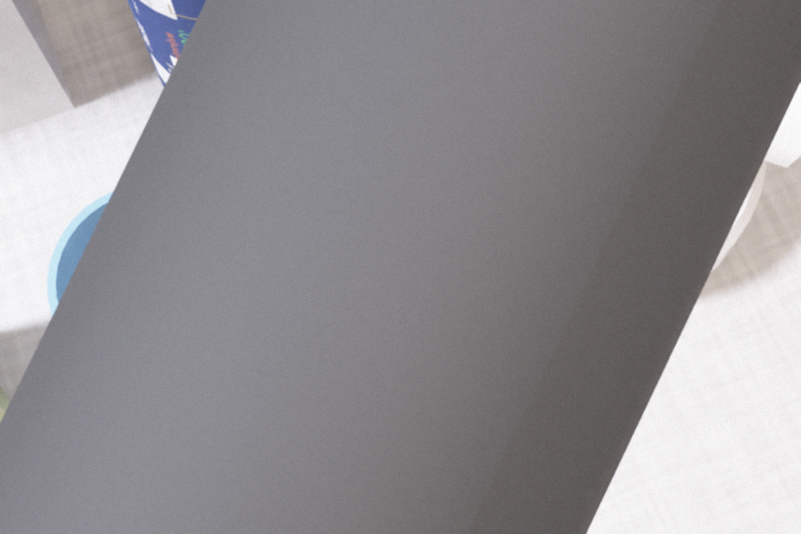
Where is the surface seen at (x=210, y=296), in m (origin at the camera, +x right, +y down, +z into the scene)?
(-0.021, 0.003, 0.146)

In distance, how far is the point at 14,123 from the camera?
553mm

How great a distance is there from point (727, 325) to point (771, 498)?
70 mm

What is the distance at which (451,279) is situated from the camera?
14.2 centimetres

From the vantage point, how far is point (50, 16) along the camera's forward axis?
574 millimetres

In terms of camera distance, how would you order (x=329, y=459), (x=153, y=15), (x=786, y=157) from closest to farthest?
(x=329, y=459) < (x=786, y=157) < (x=153, y=15)

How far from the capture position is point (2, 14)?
47.8 cm

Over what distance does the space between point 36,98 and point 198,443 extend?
0.428 meters

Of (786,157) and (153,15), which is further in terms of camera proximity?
(153,15)

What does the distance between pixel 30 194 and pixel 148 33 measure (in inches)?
3.98

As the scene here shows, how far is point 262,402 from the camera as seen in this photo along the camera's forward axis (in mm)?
142

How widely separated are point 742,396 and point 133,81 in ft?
0.937

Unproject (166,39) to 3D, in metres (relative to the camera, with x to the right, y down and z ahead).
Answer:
(-0.085, -0.083, 0.479)

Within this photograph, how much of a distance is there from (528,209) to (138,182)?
5.0 centimetres

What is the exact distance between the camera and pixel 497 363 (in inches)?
5.70

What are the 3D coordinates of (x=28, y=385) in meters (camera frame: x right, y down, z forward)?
(-0.046, 0.015, 0.164)

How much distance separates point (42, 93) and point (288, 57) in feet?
1.362

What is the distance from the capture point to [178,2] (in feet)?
1.458

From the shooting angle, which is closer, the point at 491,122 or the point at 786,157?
the point at 491,122

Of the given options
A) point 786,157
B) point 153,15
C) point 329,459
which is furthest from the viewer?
point 153,15

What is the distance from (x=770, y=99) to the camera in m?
0.160

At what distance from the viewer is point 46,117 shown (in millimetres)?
558

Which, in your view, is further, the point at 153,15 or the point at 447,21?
the point at 153,15
